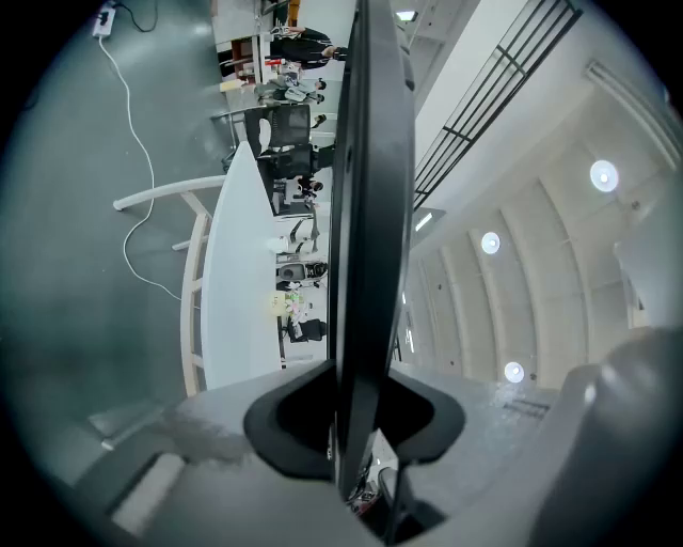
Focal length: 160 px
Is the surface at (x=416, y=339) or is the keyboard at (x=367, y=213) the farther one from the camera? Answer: The surface at (x=416, y=339)
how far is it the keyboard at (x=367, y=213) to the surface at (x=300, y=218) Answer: 284.1 cm
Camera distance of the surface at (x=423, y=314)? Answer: 639.3 cm
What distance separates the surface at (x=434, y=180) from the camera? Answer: 274.4 cm
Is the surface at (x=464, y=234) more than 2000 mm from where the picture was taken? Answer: Yes
